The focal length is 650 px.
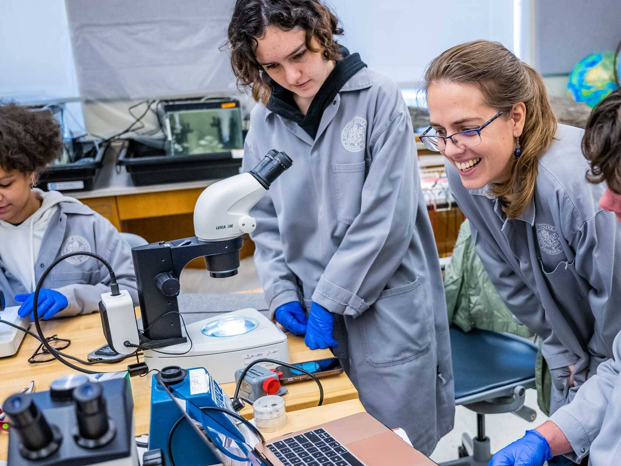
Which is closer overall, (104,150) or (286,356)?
(286,356)

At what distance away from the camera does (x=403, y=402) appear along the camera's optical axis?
1.71 m

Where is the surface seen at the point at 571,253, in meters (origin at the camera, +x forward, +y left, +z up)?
(1.41, -0.58, -0.05)

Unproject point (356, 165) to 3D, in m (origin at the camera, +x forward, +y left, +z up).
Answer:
(1.70, -0.12, 0.17)

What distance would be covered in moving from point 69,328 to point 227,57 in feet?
7.45

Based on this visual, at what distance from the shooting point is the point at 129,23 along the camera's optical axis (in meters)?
3.58

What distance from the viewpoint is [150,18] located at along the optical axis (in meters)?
3.60

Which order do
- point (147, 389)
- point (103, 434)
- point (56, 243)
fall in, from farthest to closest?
1. point (56, 243)
2. point (147, 389)
3. point (103, 434)

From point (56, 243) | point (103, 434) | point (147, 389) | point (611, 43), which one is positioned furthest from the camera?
point (611, 43)

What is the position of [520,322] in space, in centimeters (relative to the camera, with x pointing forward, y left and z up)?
(190, -63, -27)

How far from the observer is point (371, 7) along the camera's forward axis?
388cm

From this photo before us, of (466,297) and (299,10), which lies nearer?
(299,10)

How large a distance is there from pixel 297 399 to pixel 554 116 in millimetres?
837

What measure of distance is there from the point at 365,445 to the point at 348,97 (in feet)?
3.22

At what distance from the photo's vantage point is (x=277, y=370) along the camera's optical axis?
1.37 meters

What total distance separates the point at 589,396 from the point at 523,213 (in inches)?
17.7

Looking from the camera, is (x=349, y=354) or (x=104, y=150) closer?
(x=349, y=354)

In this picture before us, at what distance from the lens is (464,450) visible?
2.22 metres

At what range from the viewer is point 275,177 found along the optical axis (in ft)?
4.76

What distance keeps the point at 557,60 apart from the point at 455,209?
1492mm

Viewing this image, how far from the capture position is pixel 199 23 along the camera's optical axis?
3656 mm

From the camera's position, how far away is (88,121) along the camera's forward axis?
3.70 m

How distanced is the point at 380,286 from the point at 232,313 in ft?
1.27
